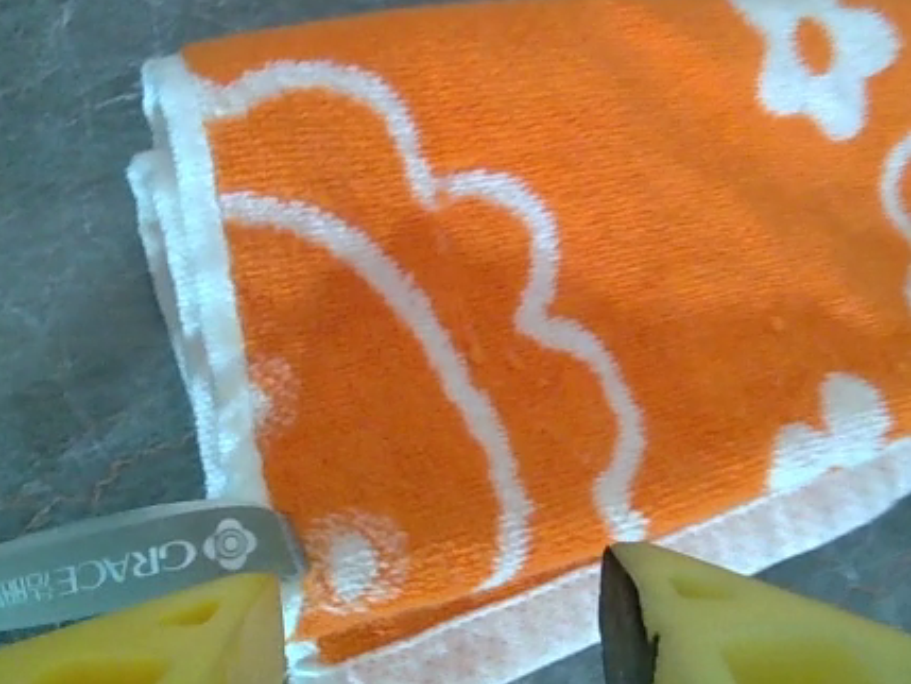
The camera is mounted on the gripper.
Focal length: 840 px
Operator: From the wrist camera view, is the towel at (536,281) on the gripper's left side?
Robot: No
Operator: Is the gripper pointing at the grey label at (96,566) tightly enough, meaning within 3.9 cm?
Robot: No
Operator: what depth is the grey label at (96,566) at
Reply in plain English.
Robot: It's roughly 13.4 cm from the lens.
Operator: What is the forward (approach-axis) distance from the jaw tips to the towel at (536,281)? Reply in plain English.
Robot: 8.4 cm along the approach axis.
